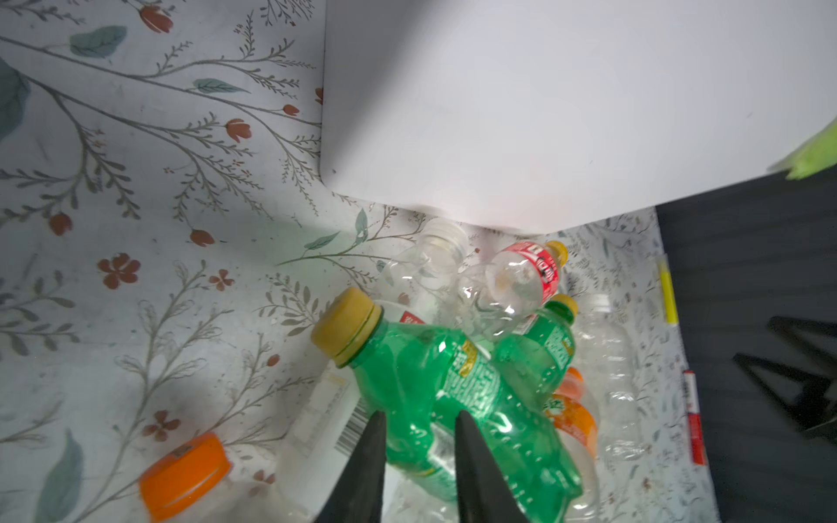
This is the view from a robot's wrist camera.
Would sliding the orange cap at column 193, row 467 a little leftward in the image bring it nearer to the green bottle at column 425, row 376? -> No
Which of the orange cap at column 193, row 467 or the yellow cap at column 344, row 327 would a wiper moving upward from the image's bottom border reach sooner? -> The orange cap
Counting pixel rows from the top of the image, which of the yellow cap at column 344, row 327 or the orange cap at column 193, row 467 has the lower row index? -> The yellow cap
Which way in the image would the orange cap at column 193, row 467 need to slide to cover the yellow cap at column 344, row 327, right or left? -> Right
